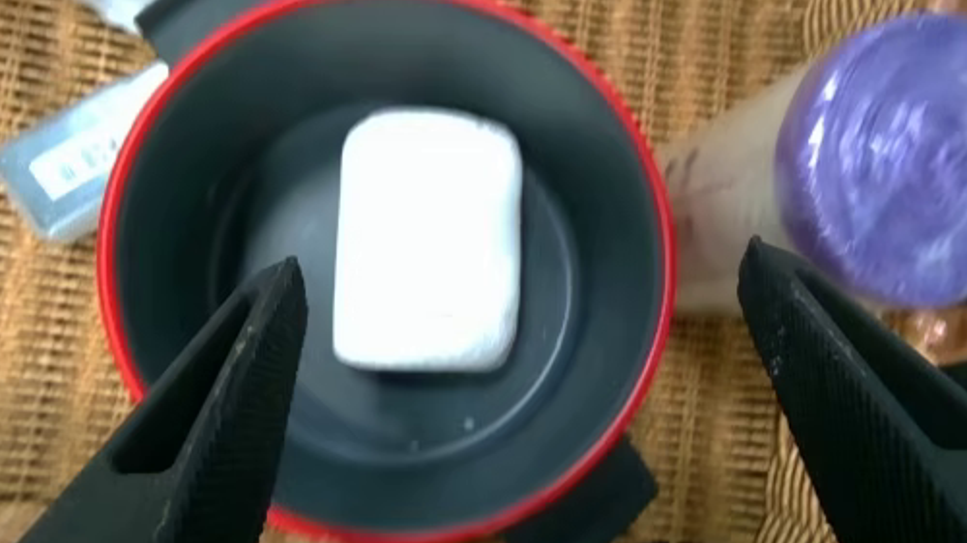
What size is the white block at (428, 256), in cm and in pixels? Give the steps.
True span ≈ 7.5 cm
Edge pixels: (422, 370), (436, 109)
Apparent span = √((436 - 422)² + (370 - 109)²) = 261 px
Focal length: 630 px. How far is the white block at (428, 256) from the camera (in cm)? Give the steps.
Distance from the camera = focal length · true span / apparent span = 630 · 7.5 / 261 = 18.1 cm
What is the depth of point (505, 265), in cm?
18.3
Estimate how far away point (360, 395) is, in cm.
19.1
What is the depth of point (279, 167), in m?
0.189
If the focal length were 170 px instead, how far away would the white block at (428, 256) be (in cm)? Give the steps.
Distance from the camera = focal length · true span / apparent span = 170 · 7.5 / 261 = 4.9 cm
